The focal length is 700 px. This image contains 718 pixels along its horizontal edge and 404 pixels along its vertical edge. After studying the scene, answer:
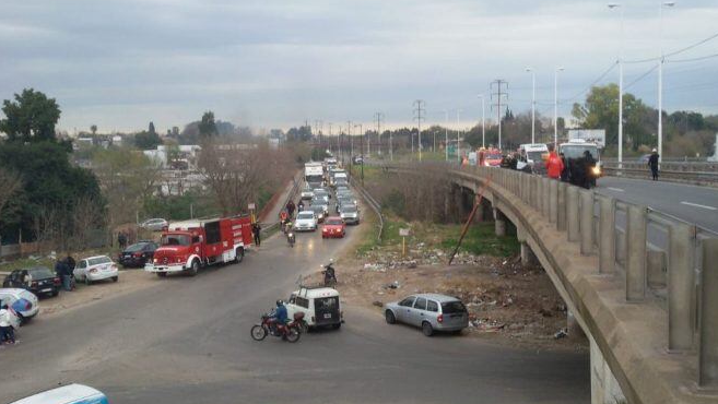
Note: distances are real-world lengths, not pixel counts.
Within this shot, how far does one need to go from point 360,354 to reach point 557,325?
7861mm

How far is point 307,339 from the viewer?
23.8m

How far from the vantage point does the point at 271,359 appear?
20.9 metres

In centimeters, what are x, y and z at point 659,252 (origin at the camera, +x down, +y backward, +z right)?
(55, -747, 323)

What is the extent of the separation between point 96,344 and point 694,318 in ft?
69.5

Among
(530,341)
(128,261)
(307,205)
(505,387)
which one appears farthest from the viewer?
(307,205)

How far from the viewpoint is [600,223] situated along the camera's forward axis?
906 centimetres

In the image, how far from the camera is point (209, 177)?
6272 cm

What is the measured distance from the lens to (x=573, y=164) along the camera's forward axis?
22855 millimetres

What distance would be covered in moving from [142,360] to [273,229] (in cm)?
3676

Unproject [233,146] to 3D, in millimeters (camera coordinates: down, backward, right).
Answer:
(-5474, -70198, -12445)

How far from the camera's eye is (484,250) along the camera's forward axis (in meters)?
44.7

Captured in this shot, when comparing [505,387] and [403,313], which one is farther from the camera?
[403,313]

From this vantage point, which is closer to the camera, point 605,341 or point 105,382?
point 605,341

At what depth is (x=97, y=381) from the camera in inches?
752

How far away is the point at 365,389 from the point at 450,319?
6.87 metres

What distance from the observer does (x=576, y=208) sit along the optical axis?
41.5ft

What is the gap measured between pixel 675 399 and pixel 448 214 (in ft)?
206

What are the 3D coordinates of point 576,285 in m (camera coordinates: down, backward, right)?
(1.19, -9.93, 3.09)

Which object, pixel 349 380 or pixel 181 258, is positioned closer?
pixel 349 380

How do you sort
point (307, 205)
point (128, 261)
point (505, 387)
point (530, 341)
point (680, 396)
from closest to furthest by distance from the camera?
point (680, 396) → point (505, 387) → point (530, 341) → point (128, 261) → point (307, 205)

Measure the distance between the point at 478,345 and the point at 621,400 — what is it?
1452 cm

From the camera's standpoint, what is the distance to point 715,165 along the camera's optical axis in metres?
32.4
